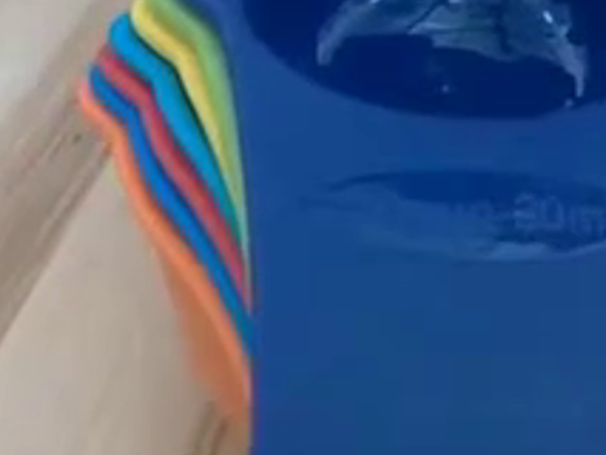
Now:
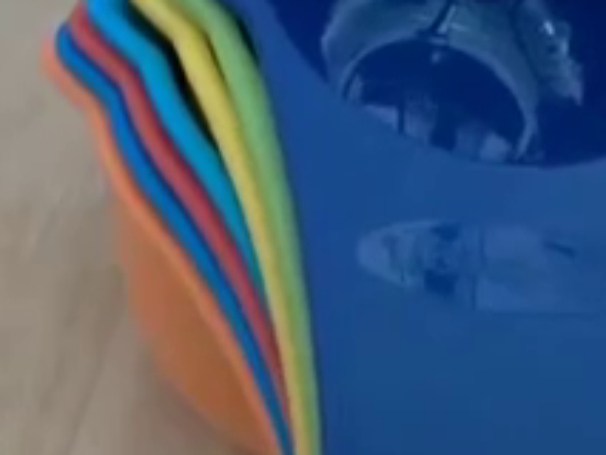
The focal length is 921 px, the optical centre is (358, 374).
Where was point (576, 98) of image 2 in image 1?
moved
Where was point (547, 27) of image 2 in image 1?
moved
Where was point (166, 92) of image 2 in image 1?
moved
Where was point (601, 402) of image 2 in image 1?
moved
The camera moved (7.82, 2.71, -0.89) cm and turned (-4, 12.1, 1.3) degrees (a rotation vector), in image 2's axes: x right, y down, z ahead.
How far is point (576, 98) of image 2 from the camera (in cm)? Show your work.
In image 1: it moved, so can't triangulate
Estimated depth ≈ 10.9 cm
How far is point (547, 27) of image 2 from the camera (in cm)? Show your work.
In image 1: it moved, so can't triangulate
Estimated depth ≈ 11.1 cm
